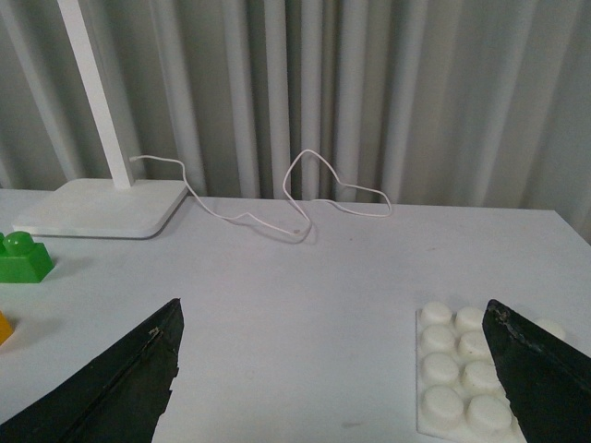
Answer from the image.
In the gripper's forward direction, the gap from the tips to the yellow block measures 6.9 in.
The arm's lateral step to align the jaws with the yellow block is 11.3 in to the left.
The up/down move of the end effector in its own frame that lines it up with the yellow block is 7.4 in down.
